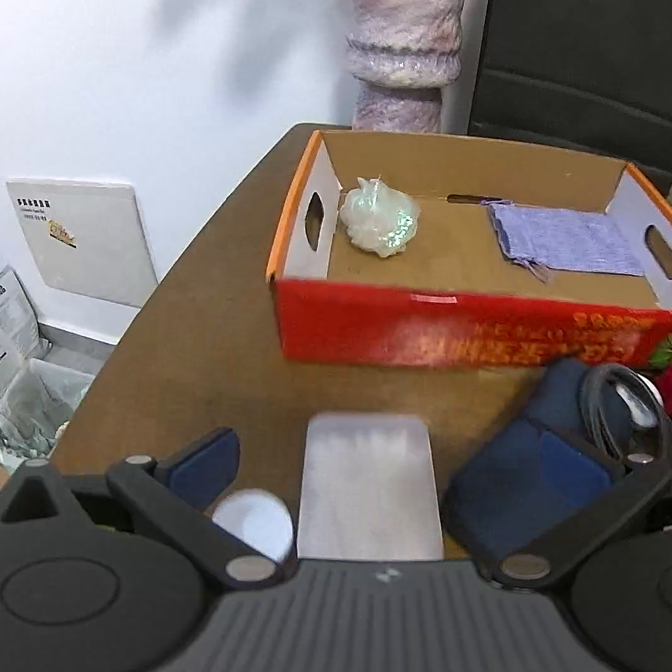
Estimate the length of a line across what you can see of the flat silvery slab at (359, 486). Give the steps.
Real size: about 6.3 cm
Edge pixels: (301, 485), (436, 488)
Size in pixels = sqrt((436 - 301)^2 + (488 - 485)^2) = 135 px
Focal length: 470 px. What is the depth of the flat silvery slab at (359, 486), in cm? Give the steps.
Depth = focal length * real size / size in pixels = 470 * 6.3 / 135 = 21.9 cm
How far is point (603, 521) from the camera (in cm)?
7.0
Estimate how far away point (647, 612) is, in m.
0.04
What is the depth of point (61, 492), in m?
0.07
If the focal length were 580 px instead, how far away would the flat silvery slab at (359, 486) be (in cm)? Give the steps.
Depth = focal length * real size / size in pixels = 580 * 6.3 / 135 = 27.1 cm
